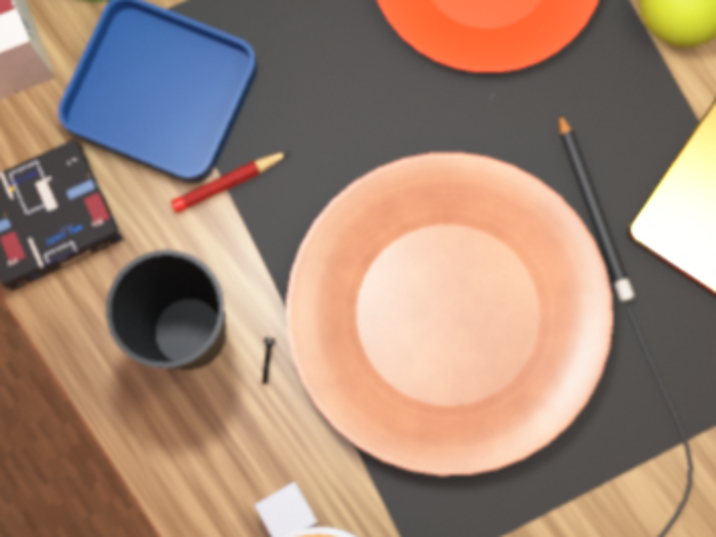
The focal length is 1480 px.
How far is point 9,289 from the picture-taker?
982 millimetres

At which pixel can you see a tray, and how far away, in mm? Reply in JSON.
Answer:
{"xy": [157, 88], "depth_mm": 1010}

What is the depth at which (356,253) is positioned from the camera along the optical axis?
981 millimetres

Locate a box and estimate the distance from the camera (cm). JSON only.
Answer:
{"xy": [41, 214], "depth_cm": 97.1}

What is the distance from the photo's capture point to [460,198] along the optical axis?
0.98 m

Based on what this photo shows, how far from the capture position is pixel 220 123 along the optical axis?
3.296 ft

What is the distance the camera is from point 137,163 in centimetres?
100.4

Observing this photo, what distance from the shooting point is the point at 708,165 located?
983 millimetres
